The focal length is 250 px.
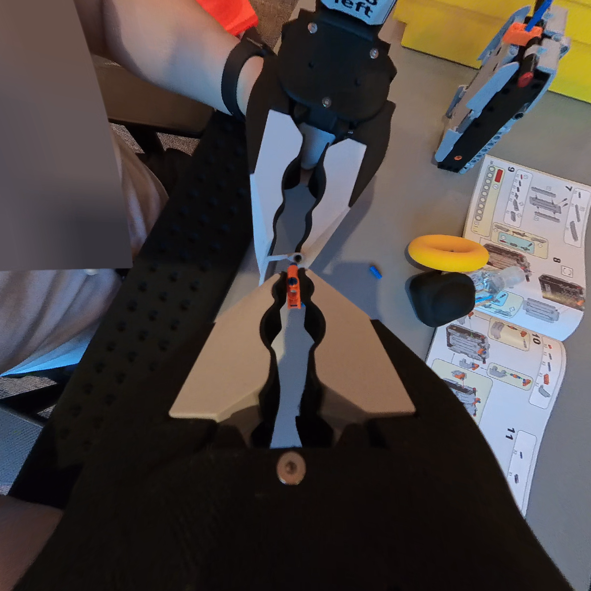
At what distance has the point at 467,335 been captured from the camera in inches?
9.85

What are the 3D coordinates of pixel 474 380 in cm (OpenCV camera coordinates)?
(17.8, 8.5, 24.5)

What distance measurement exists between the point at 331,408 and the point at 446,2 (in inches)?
16.20

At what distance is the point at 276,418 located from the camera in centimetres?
24.6

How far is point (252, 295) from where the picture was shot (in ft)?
0.37

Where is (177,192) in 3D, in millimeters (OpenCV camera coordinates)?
(-125, -109, 262)

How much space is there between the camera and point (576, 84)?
28.3 centimetres

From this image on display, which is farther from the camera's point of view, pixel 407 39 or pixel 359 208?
pixel 407 39

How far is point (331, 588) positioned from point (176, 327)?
23.7cm

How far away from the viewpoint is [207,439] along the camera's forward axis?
0.06 metres

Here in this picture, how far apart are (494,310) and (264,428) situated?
26.1 centimetres

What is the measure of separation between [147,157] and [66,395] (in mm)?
388

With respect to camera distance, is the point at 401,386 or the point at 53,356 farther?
the point at 53,356

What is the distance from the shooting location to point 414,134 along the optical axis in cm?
29.4

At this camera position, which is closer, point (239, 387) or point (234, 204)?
point (239, 387)

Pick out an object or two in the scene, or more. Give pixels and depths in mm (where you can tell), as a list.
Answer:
- yellow ring [448, 252]
- black tyre [441, 299]: 218 mm
- loose blue pin [375, 272]: 263 mm

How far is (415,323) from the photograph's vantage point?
0.854 feet

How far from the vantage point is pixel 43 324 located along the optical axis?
9.12 inches
